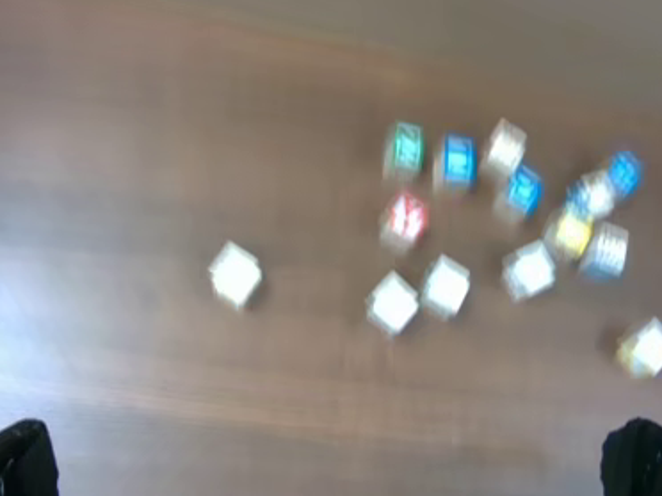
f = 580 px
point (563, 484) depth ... 49 centimetres
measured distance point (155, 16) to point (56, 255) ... 25 centimetres
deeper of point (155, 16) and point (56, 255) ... point (155, 16)
